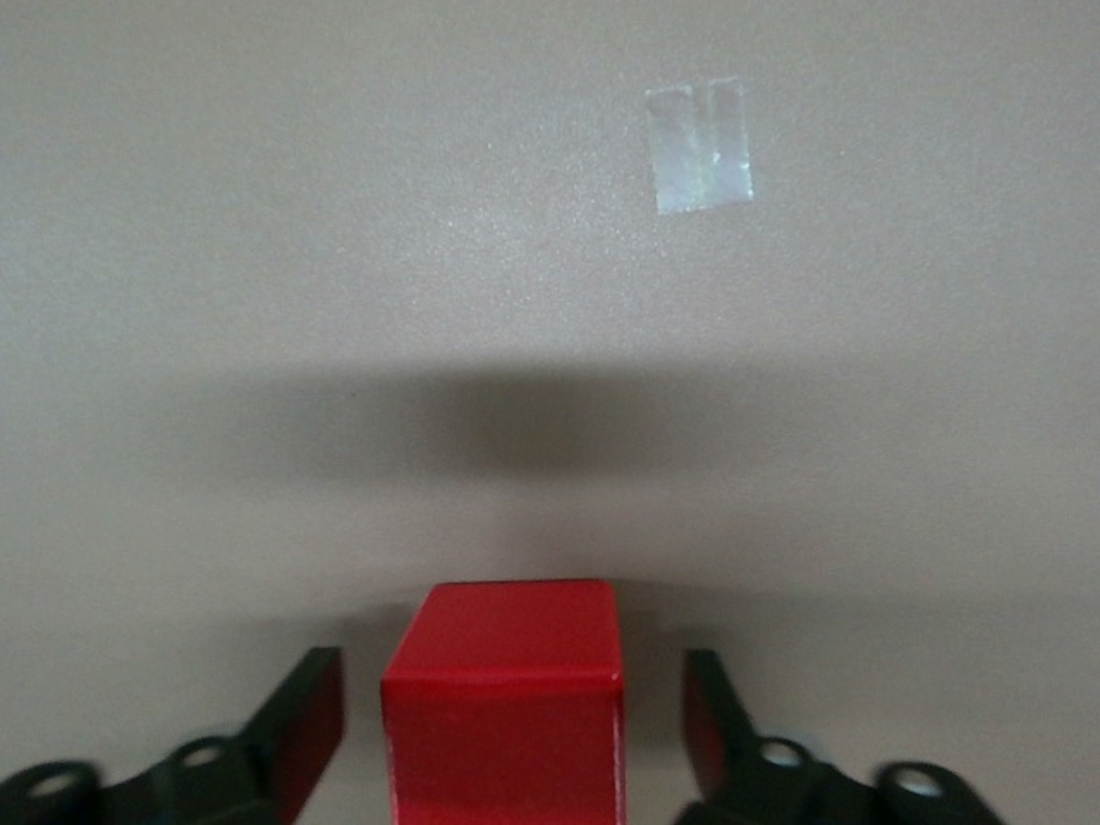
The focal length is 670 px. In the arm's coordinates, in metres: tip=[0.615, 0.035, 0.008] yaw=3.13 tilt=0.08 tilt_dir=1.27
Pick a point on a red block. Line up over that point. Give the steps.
Red block: at (502, 683)
Going straight down, the gripper lands at: (513, 671)
Offset right in the image ≈ 0.001 m
Offset up in the image ≈ 0.014 m
Image right, in the arm's axes = (cos(yaw), sin(yaw)) = (cos(3.13), sin(3.13)) = (-1.000, 0.012)
Image up, in the arm's axes = (-sin(yaw), cos(yaw)) = (-0.012, -1.000)
Move = offset right · image right + offset up · image up = 0.001 · (-1.000, 0.012) + 0.014 · (-0.012, -1.000) = (-0.001, -0.014) m
Goal = tip + move = (0.615, 0.035) + (-0.001, -0.014) = (0.614, 0.021) m
Distance to move = √((-0.001)² + (-0.014)²) = 0.014 m
Lined up before moving (within 0.02 m)? 0.014 < 0.02, so yes
